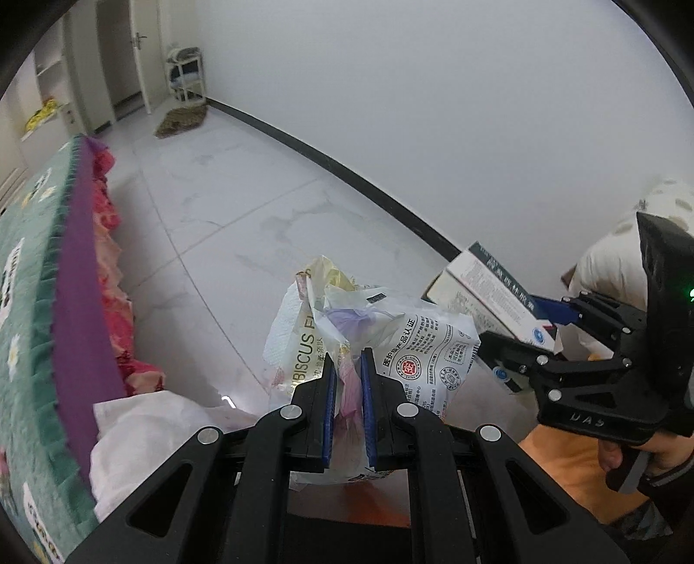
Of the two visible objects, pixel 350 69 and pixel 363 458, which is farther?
pixel 350 69

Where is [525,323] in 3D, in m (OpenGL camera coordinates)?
(0.116, -0.016, -0.144)

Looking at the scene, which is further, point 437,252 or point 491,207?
point 437,252

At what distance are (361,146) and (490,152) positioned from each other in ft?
1.755

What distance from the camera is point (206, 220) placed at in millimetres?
955

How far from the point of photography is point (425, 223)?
38.27 inches

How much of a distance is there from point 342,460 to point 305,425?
40 millimetres

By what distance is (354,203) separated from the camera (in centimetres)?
107.5

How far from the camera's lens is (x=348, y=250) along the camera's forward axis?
943 mm

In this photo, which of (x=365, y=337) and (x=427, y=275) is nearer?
(x=365, y=337)

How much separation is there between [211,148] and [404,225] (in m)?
1.208

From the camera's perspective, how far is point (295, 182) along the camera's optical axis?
43.95 inches

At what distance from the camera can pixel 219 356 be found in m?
0.699

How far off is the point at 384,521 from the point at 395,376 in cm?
44.9

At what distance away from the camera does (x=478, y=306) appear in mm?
151

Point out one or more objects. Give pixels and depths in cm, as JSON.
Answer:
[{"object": "white cloth", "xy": [143, 429], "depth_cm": 21.7}, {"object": "orange bin", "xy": [372, 498], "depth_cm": 47.7}, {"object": "white wall", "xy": [433, 108], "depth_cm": 65.2}]

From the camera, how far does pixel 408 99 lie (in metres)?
0.684

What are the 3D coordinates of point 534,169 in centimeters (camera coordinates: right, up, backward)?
(53.1, 36.3, -54.9)
